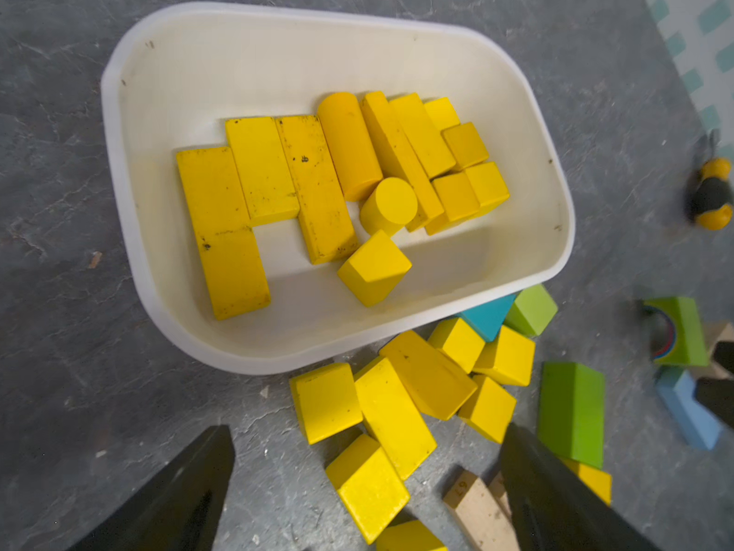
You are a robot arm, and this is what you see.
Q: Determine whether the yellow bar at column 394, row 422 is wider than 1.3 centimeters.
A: Yes.
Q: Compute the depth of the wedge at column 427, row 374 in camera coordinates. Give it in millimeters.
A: 187 millimeters.
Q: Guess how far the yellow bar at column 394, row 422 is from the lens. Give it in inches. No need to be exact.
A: 7 inches.
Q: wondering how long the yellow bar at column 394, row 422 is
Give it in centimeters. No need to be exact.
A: 6 centimeters.
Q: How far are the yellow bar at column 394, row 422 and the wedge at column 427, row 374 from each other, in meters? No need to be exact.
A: 0.03 meters.
